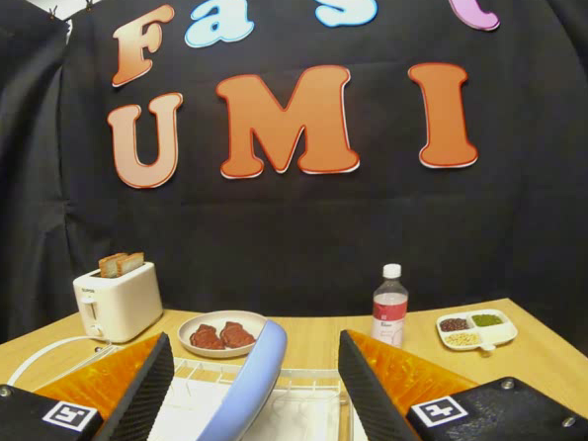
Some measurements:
Q: From the camera, how far is the spot at pixel (81, 122)? No need to be exact. Spell it out.
A: eighty-eight centimetres
Q: From the camera, how far is the divided snack tray at (475, 328)? No need to be exact. Spell it out.
A: fifty-three centimetres
Q: From the camera, how far is the toaster at (118, 299)? No need to be exact. Spell it out.
A: fifty-three centimetres
